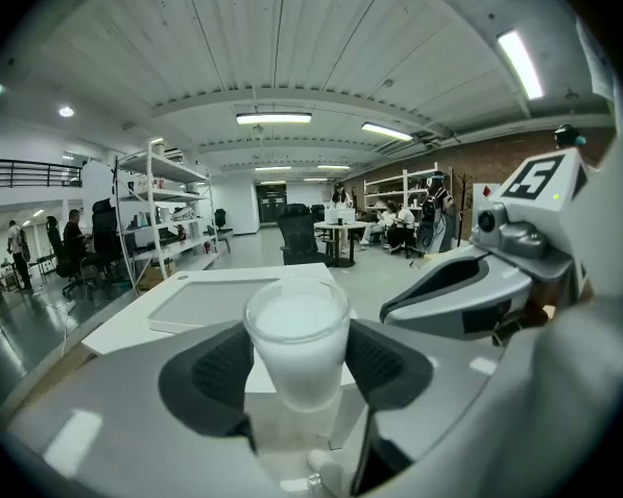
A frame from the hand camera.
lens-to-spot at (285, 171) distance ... 4.89 m
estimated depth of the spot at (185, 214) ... 2.13 m
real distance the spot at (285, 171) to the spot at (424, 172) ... 4.03 m
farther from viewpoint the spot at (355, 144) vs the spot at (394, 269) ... The spot at (355, 144)
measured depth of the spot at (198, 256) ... 2.93 m
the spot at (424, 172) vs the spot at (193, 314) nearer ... The spot at (193, 314)
